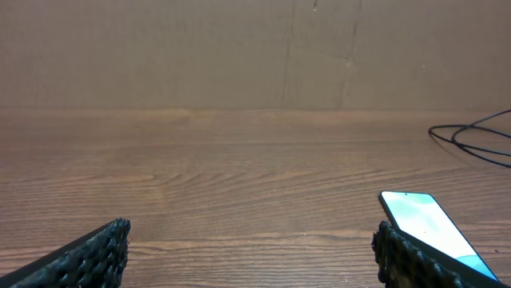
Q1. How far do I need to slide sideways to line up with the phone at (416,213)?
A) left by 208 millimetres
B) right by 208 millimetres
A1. B

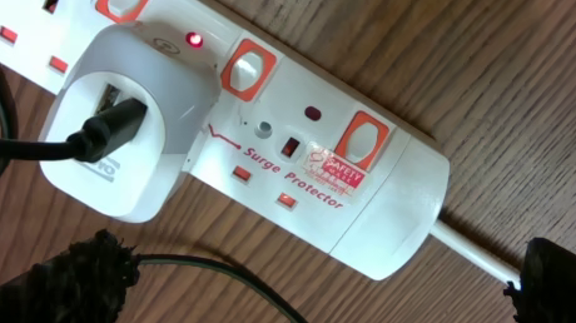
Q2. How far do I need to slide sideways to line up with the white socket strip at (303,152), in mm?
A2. left by 10 millimetres

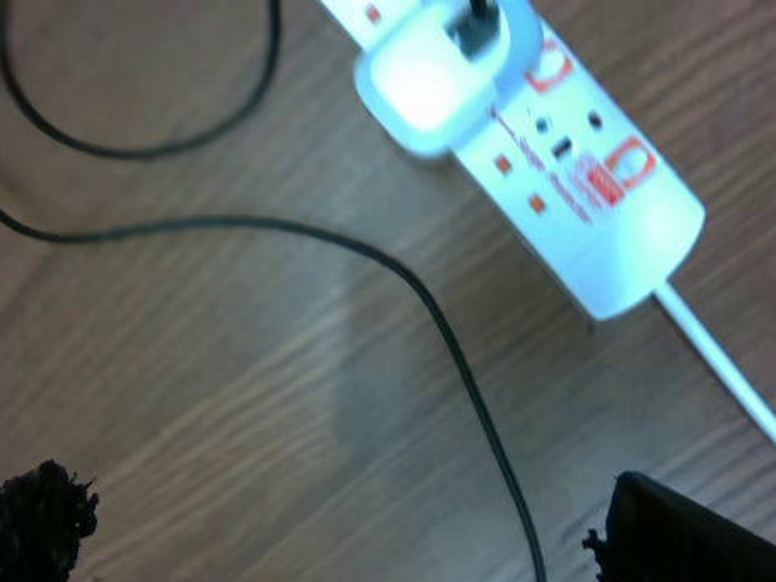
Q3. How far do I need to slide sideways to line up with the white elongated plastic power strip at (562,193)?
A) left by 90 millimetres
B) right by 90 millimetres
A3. B

